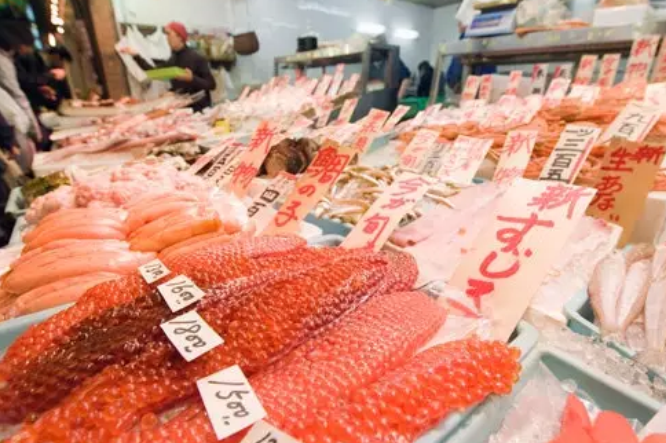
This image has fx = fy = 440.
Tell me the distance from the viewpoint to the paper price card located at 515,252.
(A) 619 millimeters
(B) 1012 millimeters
A

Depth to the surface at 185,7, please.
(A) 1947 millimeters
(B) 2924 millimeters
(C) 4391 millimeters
C

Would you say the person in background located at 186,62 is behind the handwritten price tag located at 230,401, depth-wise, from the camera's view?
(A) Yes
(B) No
A

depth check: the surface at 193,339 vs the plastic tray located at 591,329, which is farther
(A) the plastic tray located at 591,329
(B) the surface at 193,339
A

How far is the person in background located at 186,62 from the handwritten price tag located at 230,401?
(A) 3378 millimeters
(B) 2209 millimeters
A

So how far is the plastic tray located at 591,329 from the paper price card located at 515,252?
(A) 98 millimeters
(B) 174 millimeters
B

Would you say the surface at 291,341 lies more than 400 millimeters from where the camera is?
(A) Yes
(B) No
A

